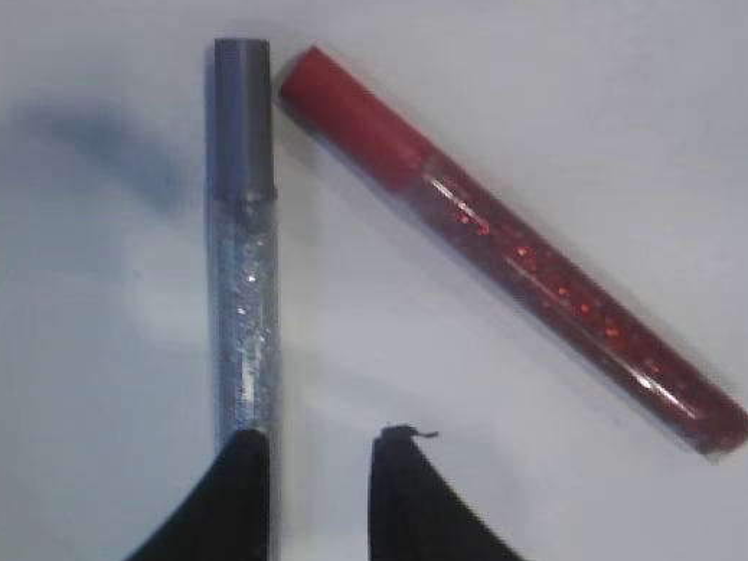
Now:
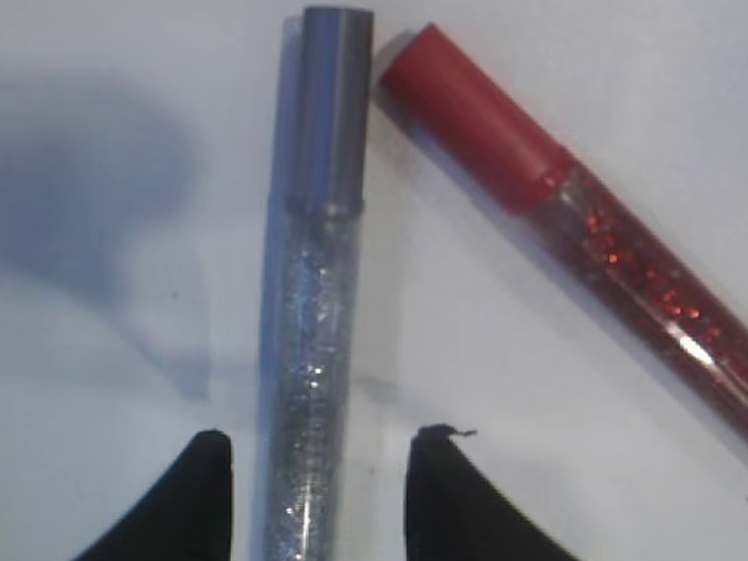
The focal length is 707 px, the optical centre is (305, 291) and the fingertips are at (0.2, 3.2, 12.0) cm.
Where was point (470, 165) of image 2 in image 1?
[355, 154]
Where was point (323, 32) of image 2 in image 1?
[229, 60]
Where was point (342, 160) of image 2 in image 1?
[253, 158]
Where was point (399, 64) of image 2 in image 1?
[293, 79]
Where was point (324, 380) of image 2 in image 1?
[256, 334]
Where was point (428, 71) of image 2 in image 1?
[315, 83]
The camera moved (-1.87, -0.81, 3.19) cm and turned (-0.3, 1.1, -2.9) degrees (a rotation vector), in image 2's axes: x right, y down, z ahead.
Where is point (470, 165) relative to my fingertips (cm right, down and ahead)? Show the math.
In image 1: (355, 154)
Lens distortion: small
Without the rotation = (355, 154) rotated by (0.3, -1.1, 2.9) degrees = (348, 153)
Shift in x = 348 - 470 = -122 px
Pixels from centre = 348 - 305 = 43 px
Depth = (focal length * move right - pixels from centre * move ahead) / shift = (707 * (-1.87) - 43 * 3.19) / (-122) = (-1322.09 - 137.17) / (-122) = -1459.26 / (-122) = 12.0 cm
Right of the camera = (x - centre x) * depth / focal length = (470 - 305) * 12.0 / 707 = 2.8 cm
Down from the camera = (y - centre y) * depth / focal length = (165 - 291) * 12.0 / 707 = -2.1 cm
From the fingertips = (right, down, depth) - fingertips = (2.8, -2.1, 12.0) - (0.2, 3.2, 12.0) = (2.6, -5.3, 0.0) cm
Between the fingers? no
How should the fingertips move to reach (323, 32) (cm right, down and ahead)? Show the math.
In image 1: (229, 60)
Lens distortion: small
Without the rotation = (229, 60) rotated by (0.3, -1.1, 2.9) degrees = (227, 51)
Shift in x = 227 - 323 = -96 px
Pixels from centre = 227 - 305 = -78 px
Depth = (focal length * move right - pixels from centre * move ahead) / shift = (707 * (-1.87) - (-78) * 3.19) / (-96) = (-1322.09 - (-248.82)) / (-96) = -1073.27 / (-96) = 11.2 cm
Right of the camera = (x - centre x) * depth / focal length = (323 - 305) * 11.2 / 707 = 0.3 cm
Down from the camera = (y - centre y) * depth / focal length = (32 - 291) * 11.2 / 707 = -4.1 cm
From the fingertips = (right, down, depth) - fingertips = (0.3, -4.1, 11.2) - (0.2, 3.2, 12.0) = (0.1, -7.3, -0.8) cm
Between the fingers? no
